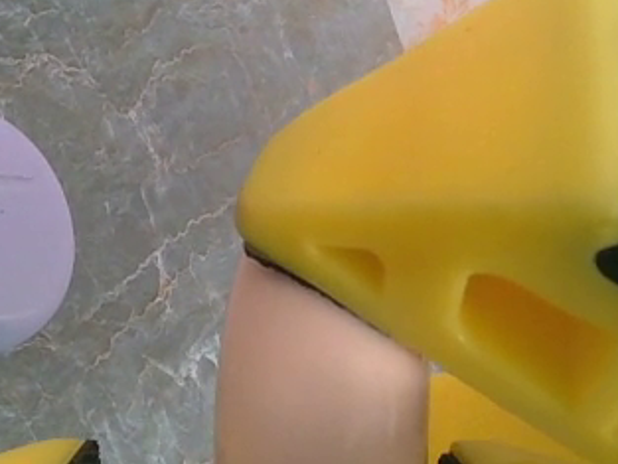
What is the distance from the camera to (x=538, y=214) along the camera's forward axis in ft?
0.167

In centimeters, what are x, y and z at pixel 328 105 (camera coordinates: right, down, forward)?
(0.2, -1.2, 7.4)

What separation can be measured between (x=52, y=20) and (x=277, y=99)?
13.4cm

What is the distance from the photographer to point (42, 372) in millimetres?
168

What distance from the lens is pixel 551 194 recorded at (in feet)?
0.166

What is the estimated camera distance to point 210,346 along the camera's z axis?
229mm

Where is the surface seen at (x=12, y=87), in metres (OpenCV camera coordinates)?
(-0.073, -0.035, 0.185)

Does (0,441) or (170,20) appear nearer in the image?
(0,441)

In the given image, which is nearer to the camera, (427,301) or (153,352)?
(427,301)

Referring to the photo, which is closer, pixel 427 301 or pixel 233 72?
pixel 427 301

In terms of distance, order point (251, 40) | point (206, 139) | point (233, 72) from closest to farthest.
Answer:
point (206, 139), point (233, 72), point (251, 40)

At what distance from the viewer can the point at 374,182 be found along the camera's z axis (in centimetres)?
6.2

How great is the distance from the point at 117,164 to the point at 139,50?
4.9 centimetres

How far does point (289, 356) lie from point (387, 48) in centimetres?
47.7

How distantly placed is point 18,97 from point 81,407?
7.6 cm

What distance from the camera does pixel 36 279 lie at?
0.486ft

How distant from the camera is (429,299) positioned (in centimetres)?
6.2

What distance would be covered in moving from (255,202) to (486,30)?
0.025m

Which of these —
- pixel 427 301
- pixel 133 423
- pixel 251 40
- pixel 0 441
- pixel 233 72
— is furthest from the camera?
pixel 251 40

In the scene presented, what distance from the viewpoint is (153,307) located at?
0.690 feet

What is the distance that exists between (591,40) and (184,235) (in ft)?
0.607

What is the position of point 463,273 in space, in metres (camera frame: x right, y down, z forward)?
(0.011, 0.003, 0.059)

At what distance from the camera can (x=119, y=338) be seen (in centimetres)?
19.4
